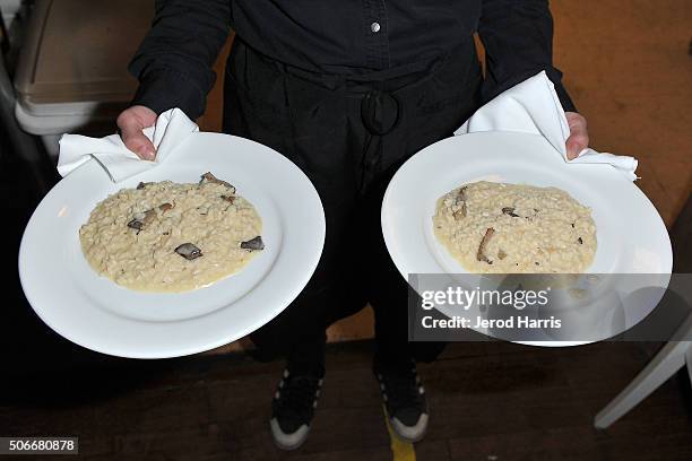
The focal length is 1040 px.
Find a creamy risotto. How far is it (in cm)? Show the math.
Pixel: (172, 234)
Endpoints: (81, 243), (260, 225)
Size in the image = √((260 − 81)² + (243 − 225)²) = 180 px
Physical size ≈ 19.1 cm
Distance = focal length × physical size ÷ size in the image = 1040 × 19.1 ÷ 180 = 110.4 cm
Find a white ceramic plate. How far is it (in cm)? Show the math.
Pixel: (189, 310)
Endpoints: (26, 296), (322, 217)
Size in the image = √((322 − 26)² + (296 − 217)²) = 306 px
Physical size ≈ 31.4 cm
Distance = focal length × physical size ÷ size in the image = 1040 × 31.4 ÷ 306 = 106.7 cm
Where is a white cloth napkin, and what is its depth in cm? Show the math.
Pixel: (538, 119)
Endpoints: (491, 101), (636, 164)
Size in the image = √((636 − 491)² + (164 − 101)²) = 158 px
Physical size ≈ 17.7 cm
Distance = focal length × physical size ÷ size in the image = 1040 × 17.7 ÷ 158 = 116.5 cm
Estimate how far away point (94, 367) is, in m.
1.599
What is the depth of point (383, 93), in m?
1.174
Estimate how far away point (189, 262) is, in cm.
108.0
